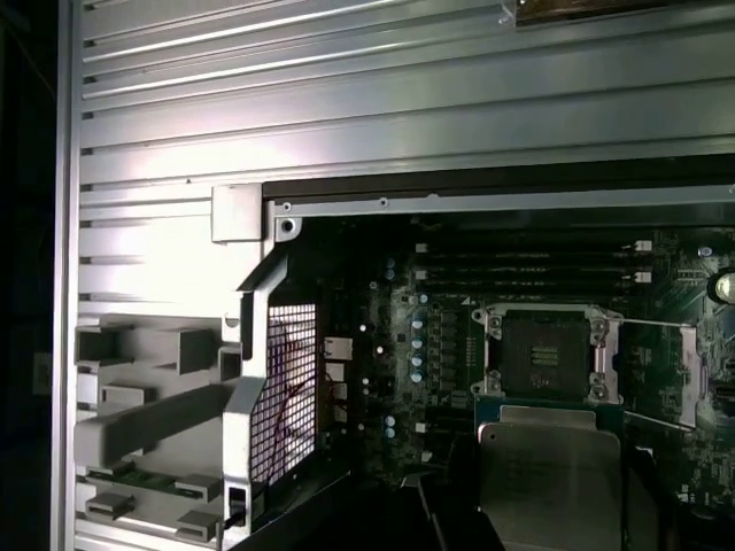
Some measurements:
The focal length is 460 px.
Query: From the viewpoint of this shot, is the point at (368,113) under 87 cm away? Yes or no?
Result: Yes
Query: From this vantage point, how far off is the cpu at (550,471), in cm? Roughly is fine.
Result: 14 cm
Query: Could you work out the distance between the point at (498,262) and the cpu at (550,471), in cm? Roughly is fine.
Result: 19 cm
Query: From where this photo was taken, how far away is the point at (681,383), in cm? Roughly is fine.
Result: 28 cm
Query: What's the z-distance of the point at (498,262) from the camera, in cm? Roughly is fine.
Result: 31 cm
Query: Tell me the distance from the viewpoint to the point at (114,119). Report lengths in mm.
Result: 452 mm
